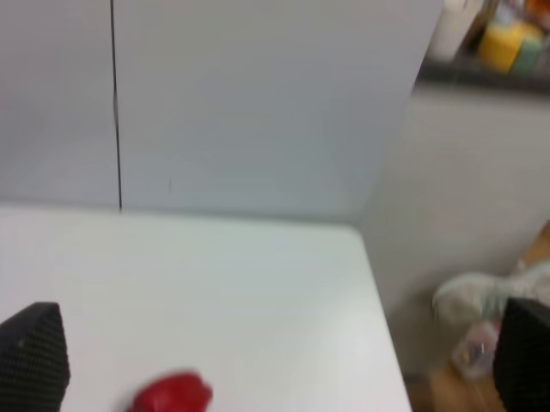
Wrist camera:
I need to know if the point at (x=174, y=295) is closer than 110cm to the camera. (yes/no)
Yes
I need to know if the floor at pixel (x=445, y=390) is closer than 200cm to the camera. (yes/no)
Yes
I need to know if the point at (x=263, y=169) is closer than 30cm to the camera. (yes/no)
No
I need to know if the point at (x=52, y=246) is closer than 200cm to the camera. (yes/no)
Yes
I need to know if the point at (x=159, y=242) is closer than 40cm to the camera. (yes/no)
No
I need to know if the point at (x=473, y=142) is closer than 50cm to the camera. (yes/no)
No
